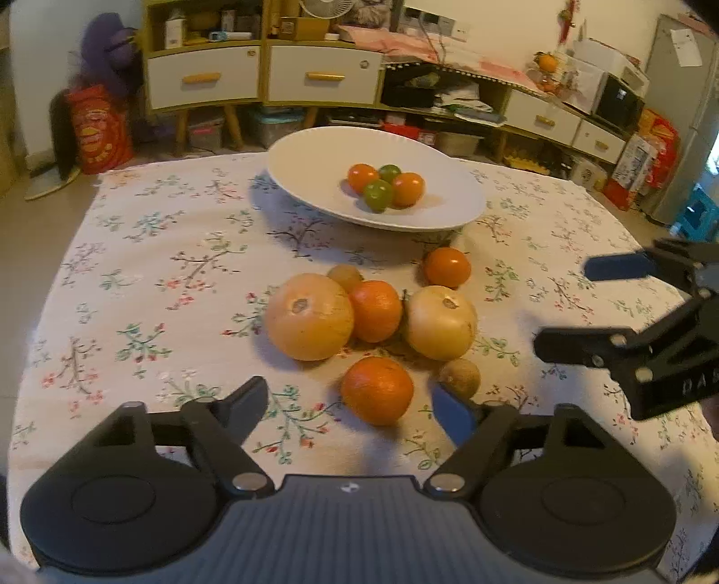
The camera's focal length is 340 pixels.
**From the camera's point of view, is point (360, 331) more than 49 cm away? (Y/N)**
N

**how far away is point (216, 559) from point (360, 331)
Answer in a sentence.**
I'd say 17.0 cm.

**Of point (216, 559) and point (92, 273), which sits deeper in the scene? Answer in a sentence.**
I think point (92, 273).

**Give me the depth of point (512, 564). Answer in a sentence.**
The depth is 3.5 cm.

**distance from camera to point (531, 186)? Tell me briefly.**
About 44.0 cm.

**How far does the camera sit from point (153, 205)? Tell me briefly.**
27.9 cm, roughly.

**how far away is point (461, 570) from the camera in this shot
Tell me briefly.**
Around 3.5 cm.

